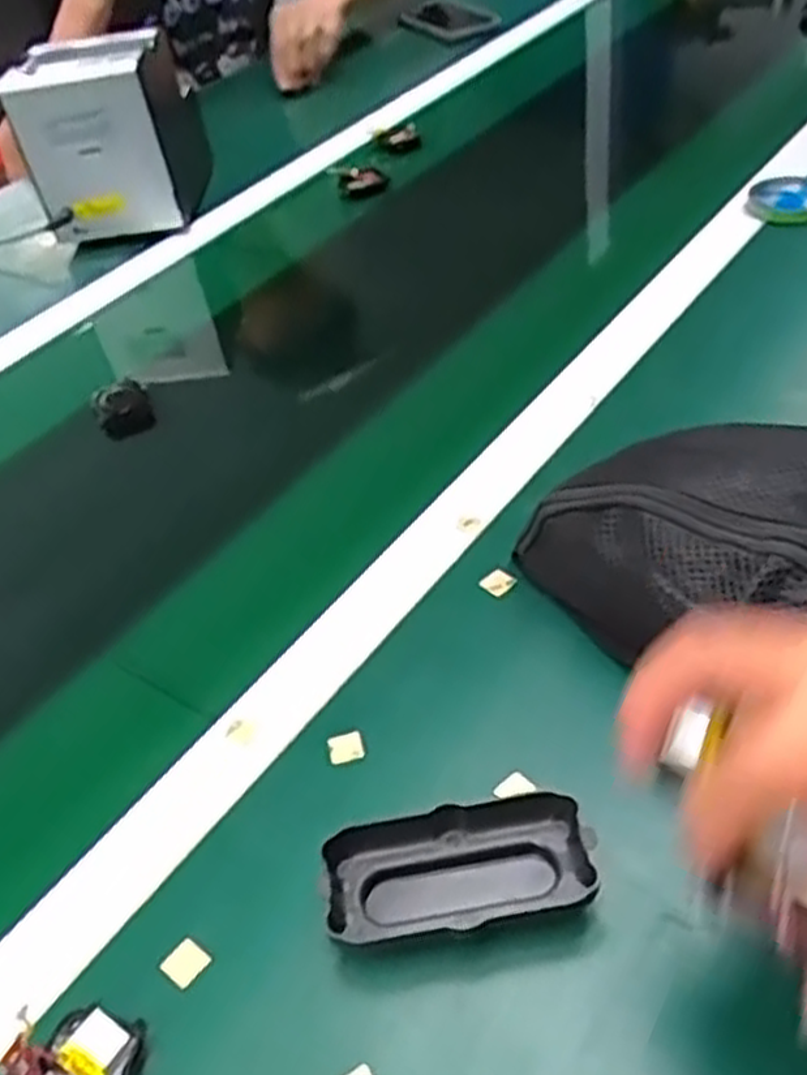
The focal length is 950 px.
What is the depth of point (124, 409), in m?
0.70
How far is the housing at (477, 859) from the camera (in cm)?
40.3
